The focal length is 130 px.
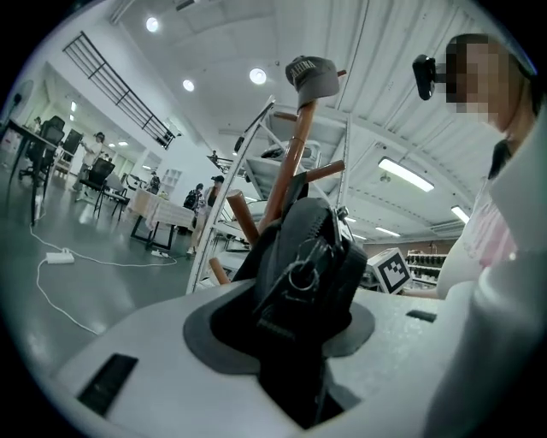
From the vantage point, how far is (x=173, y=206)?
143.1cm

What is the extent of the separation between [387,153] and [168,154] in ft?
22.377

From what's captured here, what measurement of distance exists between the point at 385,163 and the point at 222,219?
2239mm

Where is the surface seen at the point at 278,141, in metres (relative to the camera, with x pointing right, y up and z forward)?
(0.015, 0.423, 0.670)

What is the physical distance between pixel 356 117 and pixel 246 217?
214.7cm

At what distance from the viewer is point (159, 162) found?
3.885 meters

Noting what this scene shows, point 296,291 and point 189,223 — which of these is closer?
point 296,291

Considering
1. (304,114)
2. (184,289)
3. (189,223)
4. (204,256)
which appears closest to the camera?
(304,114)

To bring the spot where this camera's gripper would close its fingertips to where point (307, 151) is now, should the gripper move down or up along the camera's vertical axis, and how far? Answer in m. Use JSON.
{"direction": "up", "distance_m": 0.402}

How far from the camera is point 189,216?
1.813m

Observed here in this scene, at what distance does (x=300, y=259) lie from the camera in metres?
0.068

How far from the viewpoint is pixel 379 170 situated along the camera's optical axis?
2.092 meters

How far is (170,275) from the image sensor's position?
43.05 inches

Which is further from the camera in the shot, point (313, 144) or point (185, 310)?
point (313, 144)

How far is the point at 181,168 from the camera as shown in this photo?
157.91 inches

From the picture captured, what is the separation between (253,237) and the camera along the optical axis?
15.9cm

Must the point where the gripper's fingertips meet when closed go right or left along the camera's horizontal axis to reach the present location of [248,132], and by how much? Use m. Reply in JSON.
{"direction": "left", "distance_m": 0.170}

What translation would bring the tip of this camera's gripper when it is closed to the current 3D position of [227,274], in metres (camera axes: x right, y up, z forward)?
(-0.271, -0.267, 0.545)

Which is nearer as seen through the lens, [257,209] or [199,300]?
[199,300]

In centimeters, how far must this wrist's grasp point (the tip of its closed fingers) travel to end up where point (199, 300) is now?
7.1

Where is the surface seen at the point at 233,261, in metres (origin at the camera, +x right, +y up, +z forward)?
(-0.235, -0.254, 0.685)

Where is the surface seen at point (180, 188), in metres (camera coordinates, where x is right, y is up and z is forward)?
(-3.284, 0.961, 3.847)

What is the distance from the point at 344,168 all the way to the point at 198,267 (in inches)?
27.27

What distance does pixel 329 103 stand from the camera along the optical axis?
1331mm

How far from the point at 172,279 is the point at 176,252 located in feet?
2.813

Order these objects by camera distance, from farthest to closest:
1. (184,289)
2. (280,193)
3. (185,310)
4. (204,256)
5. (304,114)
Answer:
(184,289), (204,256), (304,114), (280,193), (185,310)

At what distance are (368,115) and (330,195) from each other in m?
1.581
